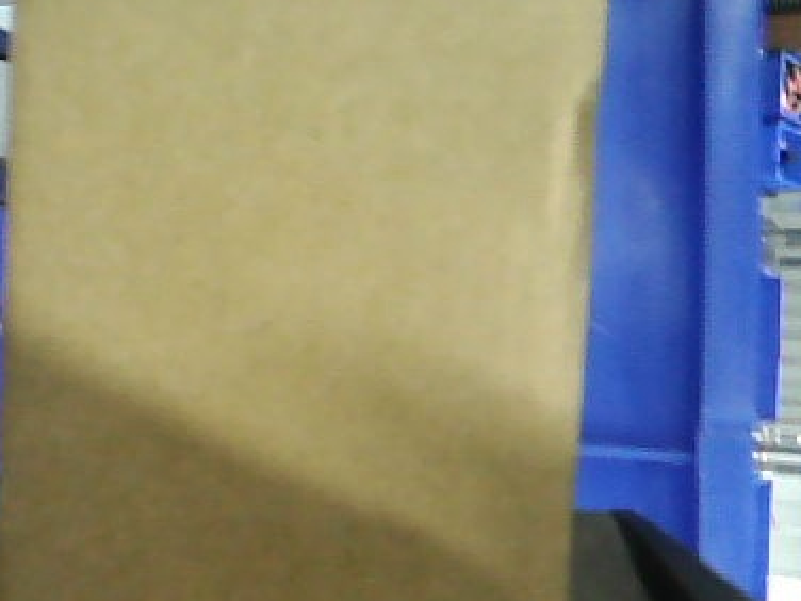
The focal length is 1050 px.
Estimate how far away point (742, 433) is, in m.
0.286
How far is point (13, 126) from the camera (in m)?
0.085
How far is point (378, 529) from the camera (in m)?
0.086
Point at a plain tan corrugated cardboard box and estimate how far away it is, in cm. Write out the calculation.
Position in the image: (288, 337)
Edge pixels: (7, 323), (582, 345)
Apparent size = √((582 - 7)² + (345 - 323)²) = 575 px
Real size ≈ 4.7 cm
Distance = focal length × real size / apparent size = 1050 × 4.7 / 575 = 8.6 cm
